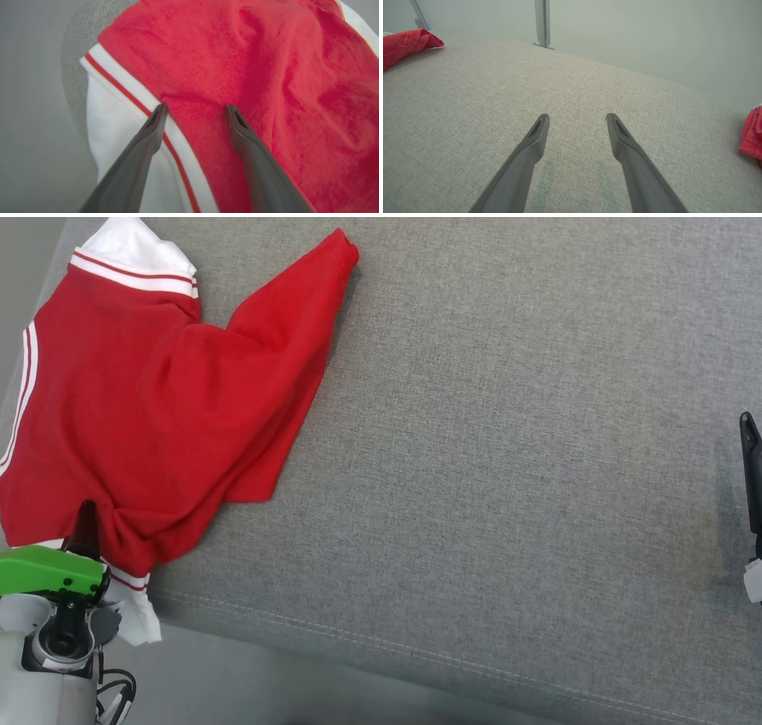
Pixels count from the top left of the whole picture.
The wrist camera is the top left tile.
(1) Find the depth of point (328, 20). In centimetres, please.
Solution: Approximately 15.4 centimetres.
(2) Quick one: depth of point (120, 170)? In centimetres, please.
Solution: The depth is 6.2 centimetres.
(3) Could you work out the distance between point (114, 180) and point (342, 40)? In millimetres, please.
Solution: ~240 millimetres
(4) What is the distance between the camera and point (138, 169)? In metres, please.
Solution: Roughly 0.066 metres from the viewpoint.
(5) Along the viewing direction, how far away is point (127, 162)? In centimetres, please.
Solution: It's about 6.5 centimetres away.
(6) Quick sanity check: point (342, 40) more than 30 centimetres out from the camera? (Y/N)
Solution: N
